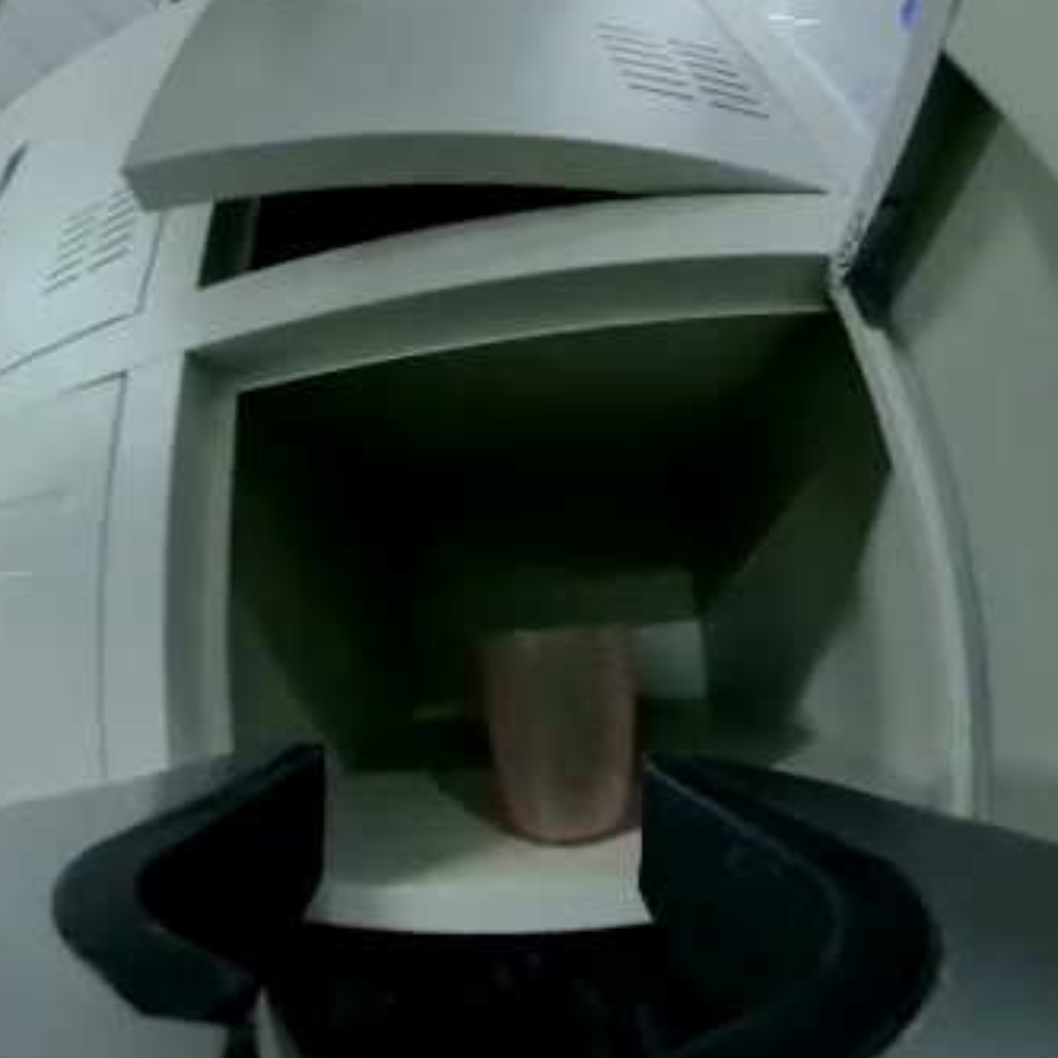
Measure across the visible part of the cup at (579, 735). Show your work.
Real size ≈ 6.7 cm
Opposite edges: (487, 735), (637, 735)
Size in pixels = 637 − 487 = 150 px
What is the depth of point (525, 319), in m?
0.163
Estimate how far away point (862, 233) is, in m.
0.109
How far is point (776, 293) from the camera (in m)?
0.150
